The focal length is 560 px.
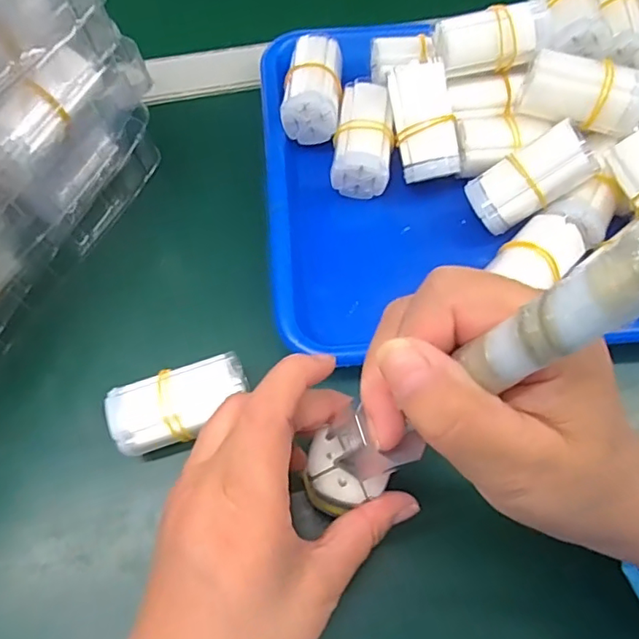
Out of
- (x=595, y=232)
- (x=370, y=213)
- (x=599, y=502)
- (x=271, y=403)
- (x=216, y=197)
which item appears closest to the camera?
(x=599, y=502)

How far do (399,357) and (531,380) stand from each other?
0.040m

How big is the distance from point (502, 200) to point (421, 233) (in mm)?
55

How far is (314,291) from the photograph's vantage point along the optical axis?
1.147 ft

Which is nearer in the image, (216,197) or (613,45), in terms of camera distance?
(613,45)

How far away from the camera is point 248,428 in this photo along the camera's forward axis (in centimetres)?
20.4

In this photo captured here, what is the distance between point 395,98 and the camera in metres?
0.348

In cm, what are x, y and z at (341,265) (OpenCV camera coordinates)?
(1.4, -3.5, 36.2)

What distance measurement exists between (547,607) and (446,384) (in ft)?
0.661

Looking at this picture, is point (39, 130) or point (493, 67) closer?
point (39, 130)

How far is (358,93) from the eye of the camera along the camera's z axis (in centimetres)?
36.4

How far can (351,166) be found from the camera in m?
0.343

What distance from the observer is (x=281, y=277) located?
322 mm

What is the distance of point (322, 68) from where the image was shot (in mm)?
365

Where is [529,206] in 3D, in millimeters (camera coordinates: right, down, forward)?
(123, -66, 329)

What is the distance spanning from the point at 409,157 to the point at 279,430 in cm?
21.3

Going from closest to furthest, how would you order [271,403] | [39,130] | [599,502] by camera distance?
1. [599,502]
2. [271,403]
3. [39,130]

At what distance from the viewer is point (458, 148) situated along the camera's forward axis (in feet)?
1.152

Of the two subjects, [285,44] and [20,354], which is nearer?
[20,354]

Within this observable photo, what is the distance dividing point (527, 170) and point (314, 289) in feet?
0.474

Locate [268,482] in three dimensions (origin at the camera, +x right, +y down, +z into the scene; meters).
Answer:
(-0.018, 0.058, 0.198)

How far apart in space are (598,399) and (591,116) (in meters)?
0.233

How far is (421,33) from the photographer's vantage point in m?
0.379
